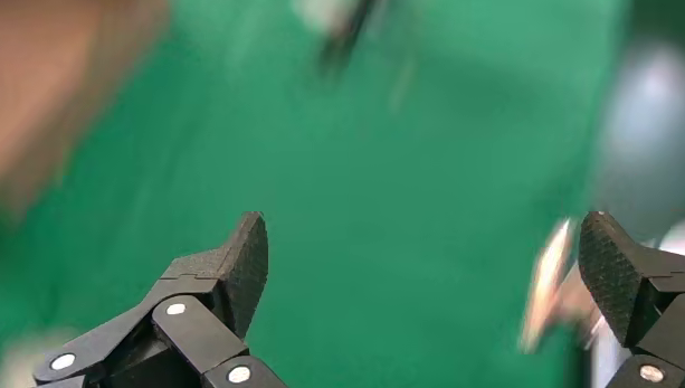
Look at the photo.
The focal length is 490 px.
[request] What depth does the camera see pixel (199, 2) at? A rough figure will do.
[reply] 38 cm
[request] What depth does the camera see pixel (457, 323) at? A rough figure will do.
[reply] 32 cm
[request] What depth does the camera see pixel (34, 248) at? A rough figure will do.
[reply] 36 cm
